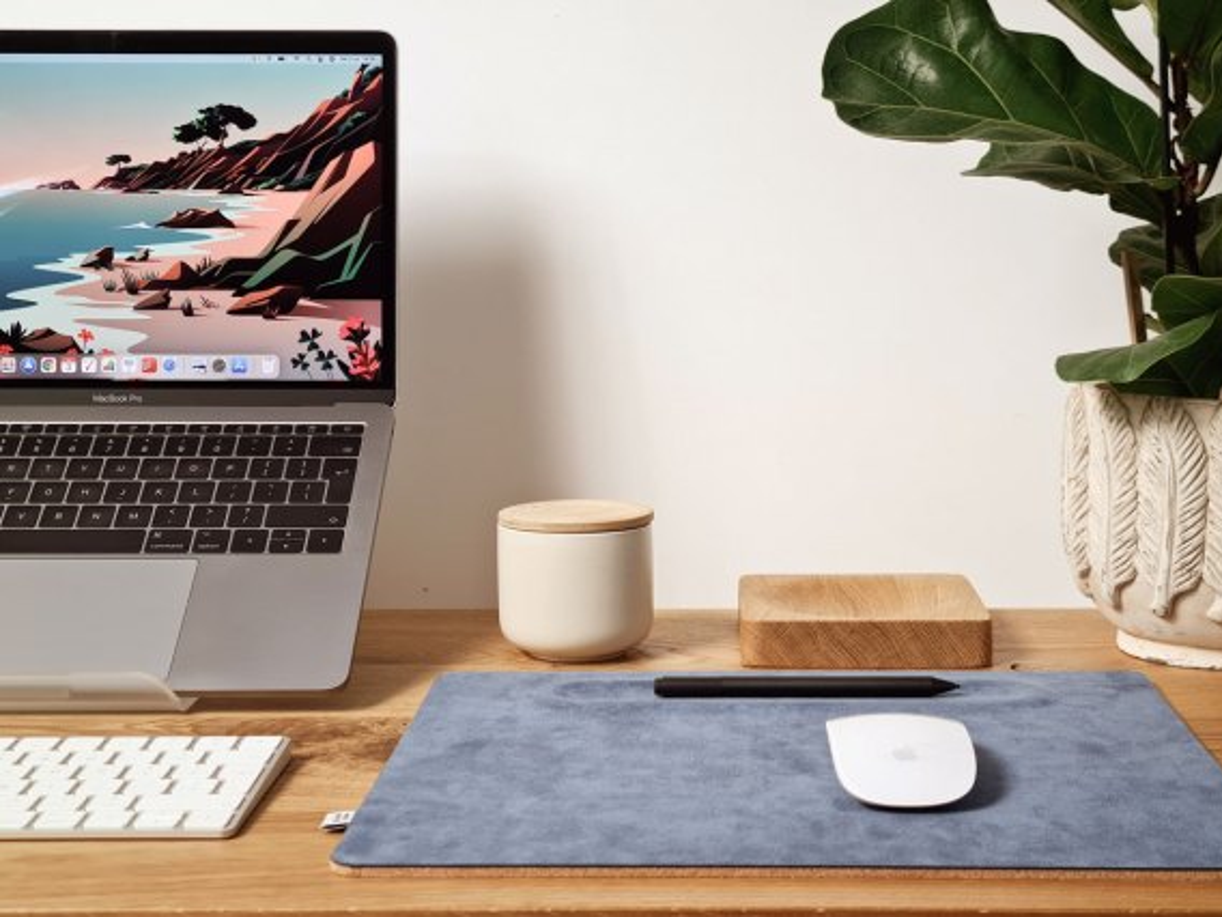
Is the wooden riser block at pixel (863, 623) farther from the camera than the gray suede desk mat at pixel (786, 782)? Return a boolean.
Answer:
True
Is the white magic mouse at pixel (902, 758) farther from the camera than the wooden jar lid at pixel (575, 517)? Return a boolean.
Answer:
False
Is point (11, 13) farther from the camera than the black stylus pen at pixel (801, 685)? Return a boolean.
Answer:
True
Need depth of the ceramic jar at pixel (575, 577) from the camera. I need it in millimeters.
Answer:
Around 1116 mm.
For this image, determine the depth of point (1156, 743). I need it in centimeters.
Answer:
Around 100.1 cm.
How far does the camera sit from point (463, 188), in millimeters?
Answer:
Around 1284 mm.
